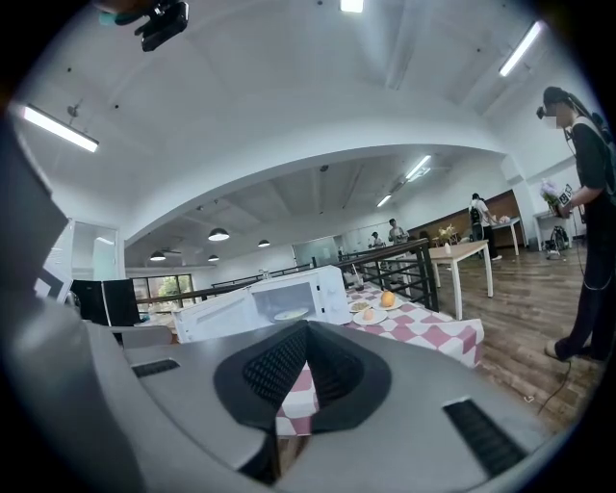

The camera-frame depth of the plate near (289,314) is 0.68 m.
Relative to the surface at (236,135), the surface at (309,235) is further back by 3.35 m.
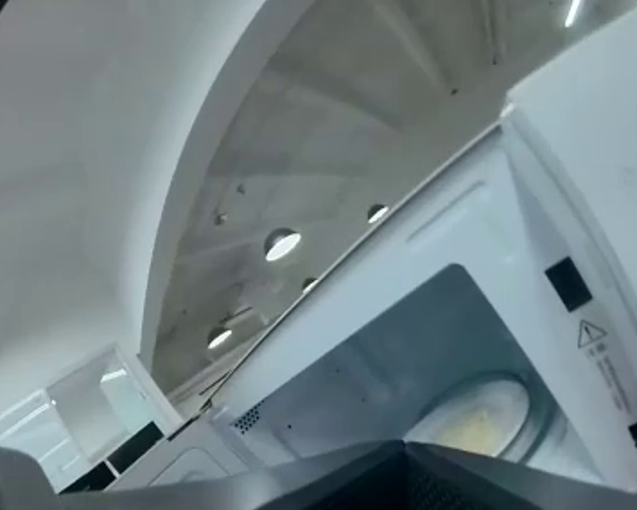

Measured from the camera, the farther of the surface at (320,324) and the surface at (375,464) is the surface at (320,324).
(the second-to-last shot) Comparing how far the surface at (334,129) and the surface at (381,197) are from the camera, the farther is the surface at (381,197).
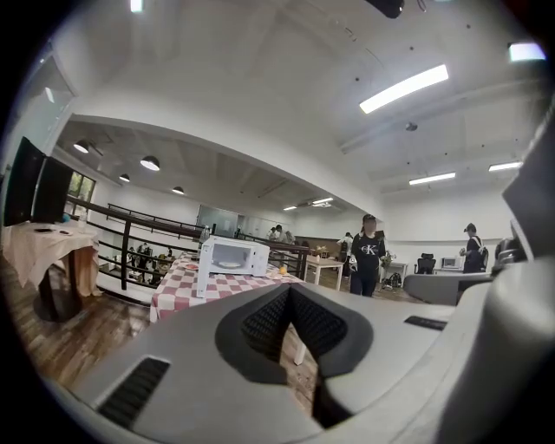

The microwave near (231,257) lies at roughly 0.98 m from the camera.
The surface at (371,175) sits 3.52 m from the camera.
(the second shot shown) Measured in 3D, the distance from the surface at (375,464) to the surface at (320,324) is 0.08 m.
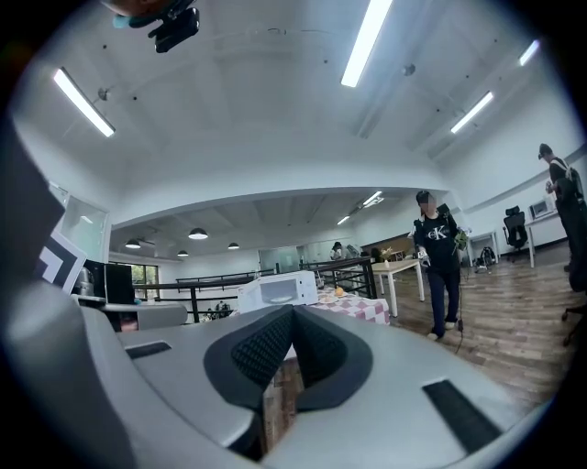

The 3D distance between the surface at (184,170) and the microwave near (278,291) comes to 2.41 m.
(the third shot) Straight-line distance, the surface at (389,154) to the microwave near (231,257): 3.89 m.
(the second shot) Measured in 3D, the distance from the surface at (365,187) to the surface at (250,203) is 2.24 m.
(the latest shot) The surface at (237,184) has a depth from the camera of 1.93 m.
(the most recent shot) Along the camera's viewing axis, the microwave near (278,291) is 1.07 m out.
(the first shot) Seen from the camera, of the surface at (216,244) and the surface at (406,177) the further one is the surface at (216,244).
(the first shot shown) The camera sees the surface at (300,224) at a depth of 4.95 m.
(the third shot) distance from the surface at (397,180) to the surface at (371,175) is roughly 0.96 m
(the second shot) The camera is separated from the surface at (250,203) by 3.89 m.
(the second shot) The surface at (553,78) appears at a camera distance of 0.05 m.
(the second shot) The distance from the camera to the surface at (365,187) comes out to 5.12 m.
